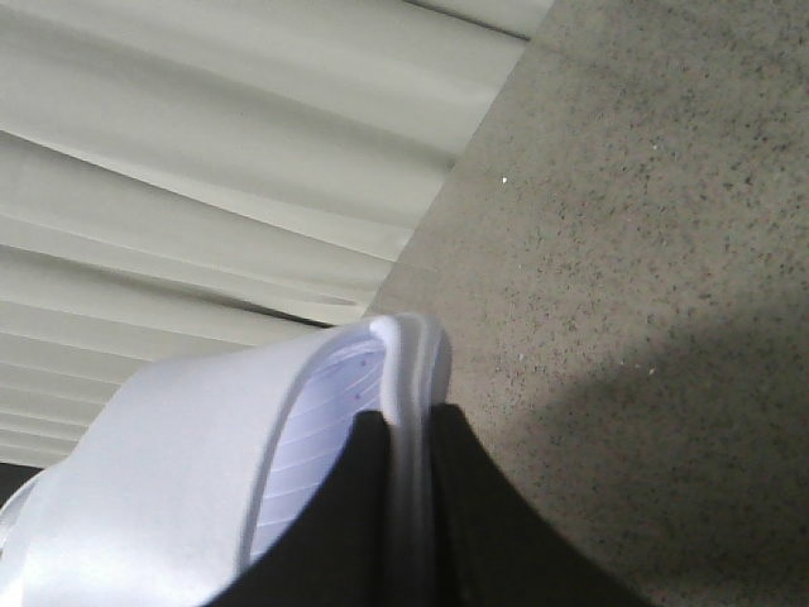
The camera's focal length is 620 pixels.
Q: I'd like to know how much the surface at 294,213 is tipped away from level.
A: 88°.
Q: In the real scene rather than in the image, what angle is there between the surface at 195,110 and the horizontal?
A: 89°.
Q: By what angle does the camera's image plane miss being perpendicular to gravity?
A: 76°.
